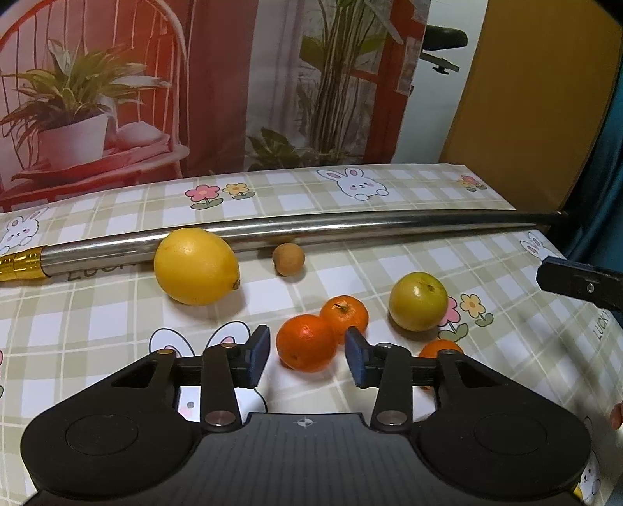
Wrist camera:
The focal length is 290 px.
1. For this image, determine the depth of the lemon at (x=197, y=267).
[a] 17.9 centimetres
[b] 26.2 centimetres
[a]
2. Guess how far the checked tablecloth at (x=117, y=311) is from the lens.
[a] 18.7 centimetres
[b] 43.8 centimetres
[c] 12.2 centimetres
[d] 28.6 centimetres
[a]
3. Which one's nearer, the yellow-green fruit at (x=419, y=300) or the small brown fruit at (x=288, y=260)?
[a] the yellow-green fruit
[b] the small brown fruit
[a]
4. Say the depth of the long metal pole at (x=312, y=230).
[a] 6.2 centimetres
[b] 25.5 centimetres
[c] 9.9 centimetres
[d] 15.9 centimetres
[b]
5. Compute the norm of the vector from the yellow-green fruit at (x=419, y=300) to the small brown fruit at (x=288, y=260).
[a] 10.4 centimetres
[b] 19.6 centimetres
[a]
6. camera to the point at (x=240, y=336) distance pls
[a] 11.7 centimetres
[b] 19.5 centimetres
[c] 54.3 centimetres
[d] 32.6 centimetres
[b]
